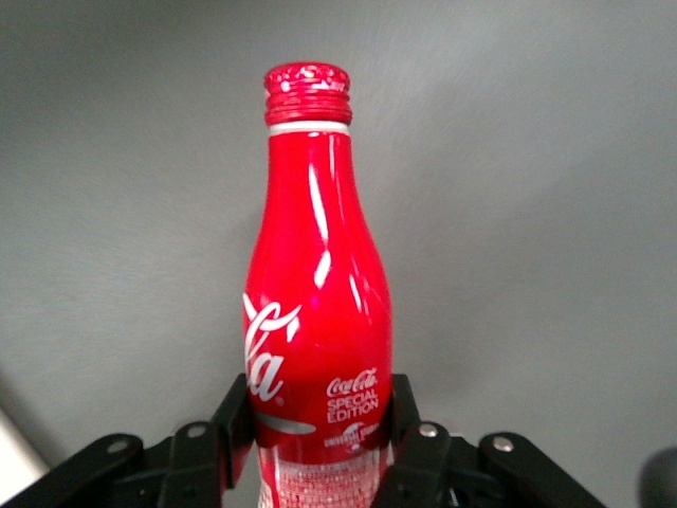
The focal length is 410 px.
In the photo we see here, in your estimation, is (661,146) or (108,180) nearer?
(108,180)

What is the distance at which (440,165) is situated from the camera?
25.6 cm

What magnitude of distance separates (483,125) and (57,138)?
0.843 feet

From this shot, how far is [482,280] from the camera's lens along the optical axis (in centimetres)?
26.5

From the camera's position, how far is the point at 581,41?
257 mm

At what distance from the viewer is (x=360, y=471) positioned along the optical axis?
0.430ft

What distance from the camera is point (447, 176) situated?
25.7 cm

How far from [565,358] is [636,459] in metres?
0.094

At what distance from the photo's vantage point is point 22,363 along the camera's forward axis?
0.804ft

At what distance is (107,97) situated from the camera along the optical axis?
0.776ft

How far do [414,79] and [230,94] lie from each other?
112 millimetres

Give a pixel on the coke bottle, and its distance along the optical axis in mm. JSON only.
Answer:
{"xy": [318, 307], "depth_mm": 118}

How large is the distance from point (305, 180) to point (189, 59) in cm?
16.9

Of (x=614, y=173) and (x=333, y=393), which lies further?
(x=614, y=173)

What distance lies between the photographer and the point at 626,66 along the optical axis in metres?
0.261

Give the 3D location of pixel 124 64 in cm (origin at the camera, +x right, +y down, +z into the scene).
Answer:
(-12.8, -11.1, 23.6)

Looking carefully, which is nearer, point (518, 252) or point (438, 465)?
point (438, 465)

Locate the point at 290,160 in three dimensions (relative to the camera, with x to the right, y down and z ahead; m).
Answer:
(-0.016, -0.028, 0.123)
